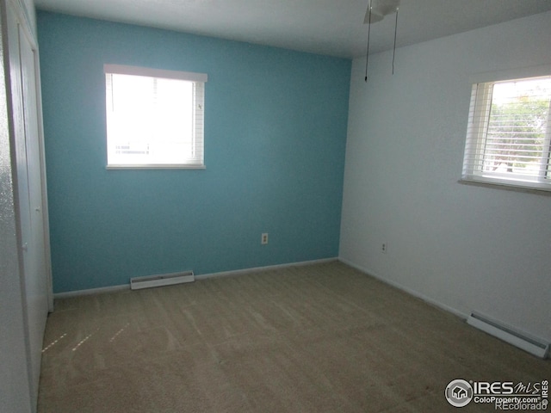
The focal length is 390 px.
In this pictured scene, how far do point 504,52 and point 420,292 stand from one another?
217cm

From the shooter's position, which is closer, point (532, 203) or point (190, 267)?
point (532, 203)

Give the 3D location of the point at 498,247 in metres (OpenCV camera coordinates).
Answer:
(1.76, 0.32, 3.03)

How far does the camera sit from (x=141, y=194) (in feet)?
11.7

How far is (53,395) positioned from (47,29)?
2.67 m

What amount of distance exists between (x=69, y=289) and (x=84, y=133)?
1.37m

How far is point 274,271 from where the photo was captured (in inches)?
169

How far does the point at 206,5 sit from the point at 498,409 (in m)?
3.20

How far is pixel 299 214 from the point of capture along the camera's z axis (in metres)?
4.44

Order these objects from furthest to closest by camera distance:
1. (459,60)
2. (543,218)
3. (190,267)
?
1. (190,267)
2. (459,60)
3. (543,218)

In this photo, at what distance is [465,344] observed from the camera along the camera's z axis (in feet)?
9.38

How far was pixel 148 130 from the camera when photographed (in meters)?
3.54

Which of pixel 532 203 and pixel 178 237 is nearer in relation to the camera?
pixel 532 203

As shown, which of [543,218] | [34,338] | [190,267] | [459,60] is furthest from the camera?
[190,267]

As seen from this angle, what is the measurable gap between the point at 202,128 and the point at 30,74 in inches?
59.2

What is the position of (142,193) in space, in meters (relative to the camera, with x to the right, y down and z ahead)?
(-1.23, -0.12, 3.58)

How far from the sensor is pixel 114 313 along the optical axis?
3117 millimetres

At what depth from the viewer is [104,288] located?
3.53 m

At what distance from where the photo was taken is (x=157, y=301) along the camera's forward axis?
3373 mm

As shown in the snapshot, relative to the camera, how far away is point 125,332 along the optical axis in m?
2.83

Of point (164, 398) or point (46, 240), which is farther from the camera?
point (46, 240)

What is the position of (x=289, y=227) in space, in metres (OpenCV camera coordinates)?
(0.16, 0.24, 4.42)

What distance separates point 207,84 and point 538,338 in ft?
11.3
